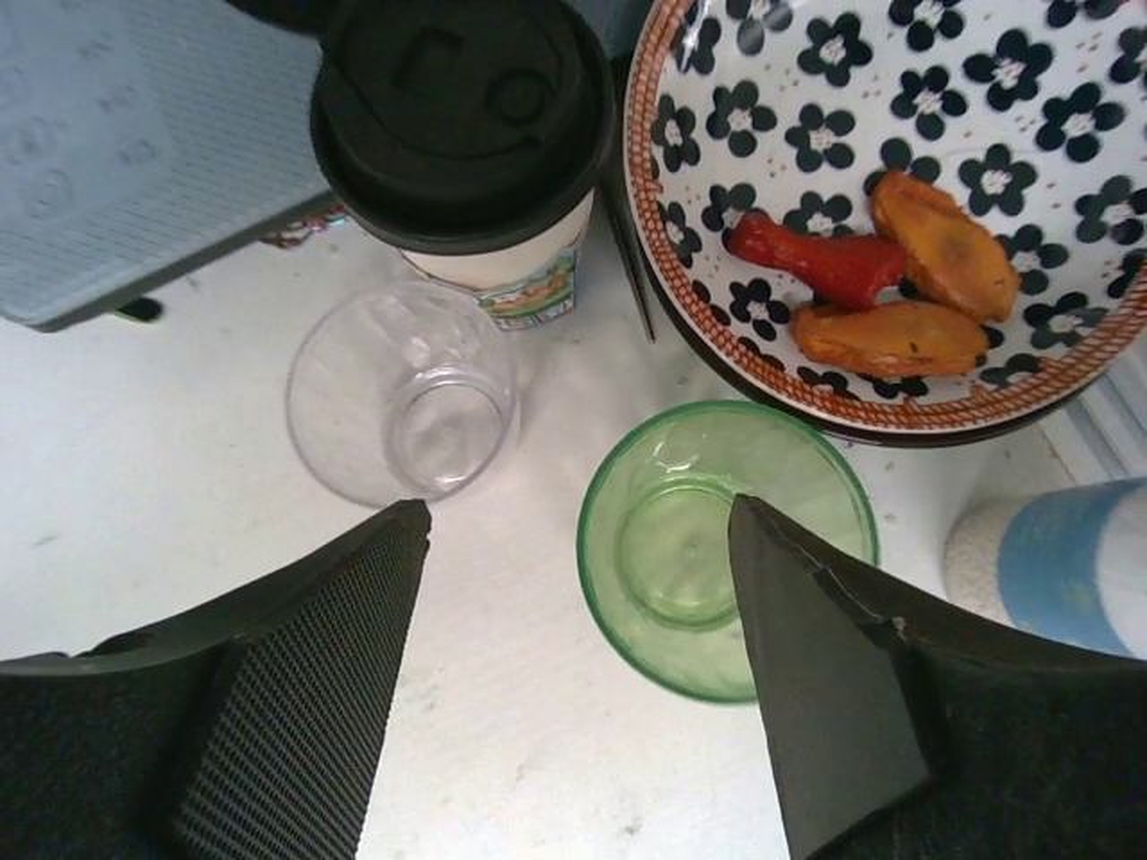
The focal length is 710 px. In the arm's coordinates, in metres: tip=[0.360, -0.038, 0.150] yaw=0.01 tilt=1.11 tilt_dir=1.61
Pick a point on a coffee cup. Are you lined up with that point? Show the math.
Coffee cup: pixel (463, 111)
Going straight down, the gripper lands at: (569, 539)
Gap right in the image ≈ -0.026 m
Gap up in the image ≈ 0.110 m
Image right, in the arm's axes = (cos(yaw), sin(yaw)) = (cos(0.01), sin(0.01)) = (1.000, 0.010)
Image up, in the arm's axes = (-sin(yaw), cos(yaw)) = (-0.010, 1.000)
Move = gap right * image right + gap up * image up = -0.026 * (1.000, 0.010) + 0.110 * (-0.010, 1.000) = (-0.027, 0.110) m
New position = tip + move = (0.360, -0.038) + (-0.027, 0.110) = (0.333, 0.072) m
Length of the move = sqrt((-0.027)^2 + 0.110^2) = 0.113 m
Lined up (within 0.02 m)? 0.113 >= 0.02, so no
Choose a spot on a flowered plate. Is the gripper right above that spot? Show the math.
Flowered plate: pixel (775, 106)
Going straight down, the gripper lands at: (569, 539)
Gap right in the image ≈ 0.075 m
Gap up in the image ≈ 0.168 m
Image right, in the arm's axes = (cos(yaw), sin(yaw)) = (cos(0.01), sin(0.01)) = (1.000, 0.010)
Image up, in the arm's axes = (-sin(yaw), cos(yaw)) = (-0.010, 1.000)
Move = gap right * image right + gap up * image up = 0.075 * (1.000, 0.010) + 0.168 * (-0.010, 1.000) = (0.073, 0.169) m
New position = tip + move = (0.360, -0.038) + (0.073, 0.169) = (0.433, 0.131) m
Length of the move = sqrt(0.073^2 + 0.169^2) = 0.184 m
Lined up (within 0.02 m)? 0.184 >= 0.02, so no
